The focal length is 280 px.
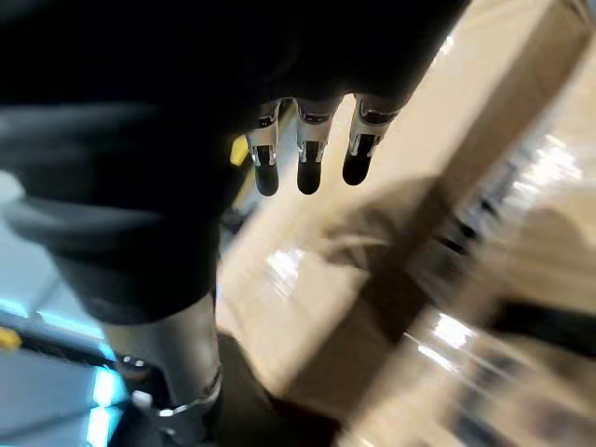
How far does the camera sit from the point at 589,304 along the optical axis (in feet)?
0.339

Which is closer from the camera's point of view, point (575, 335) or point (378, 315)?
point (575, 335)

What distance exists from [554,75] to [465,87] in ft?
0.142

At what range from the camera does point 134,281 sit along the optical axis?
0.066 m

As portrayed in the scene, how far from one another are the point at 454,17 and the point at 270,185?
9.9 centimetres

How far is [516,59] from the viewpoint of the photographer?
0.464 ft

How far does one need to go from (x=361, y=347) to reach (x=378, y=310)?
0.074 ft

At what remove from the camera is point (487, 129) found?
15.0cm

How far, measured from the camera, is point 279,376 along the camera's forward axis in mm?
121

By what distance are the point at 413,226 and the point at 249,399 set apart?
4.68 inches

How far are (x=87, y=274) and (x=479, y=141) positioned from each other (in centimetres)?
18.1

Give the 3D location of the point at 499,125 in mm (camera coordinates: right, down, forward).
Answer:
(113, -59, 150)

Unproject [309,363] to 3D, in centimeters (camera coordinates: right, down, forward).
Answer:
(0.9, 6.0, 13.1)

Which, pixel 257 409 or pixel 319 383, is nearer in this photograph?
pixel 257 409

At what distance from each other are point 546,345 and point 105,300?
0.499 feet

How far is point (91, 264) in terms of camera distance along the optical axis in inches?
2.40

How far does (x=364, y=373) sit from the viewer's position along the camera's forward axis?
0.153 metres

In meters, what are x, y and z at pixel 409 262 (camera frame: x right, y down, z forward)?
(0.067, 0.015, 0.157)

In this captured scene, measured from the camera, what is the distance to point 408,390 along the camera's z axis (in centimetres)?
13.7

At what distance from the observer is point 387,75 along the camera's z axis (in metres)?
0.069
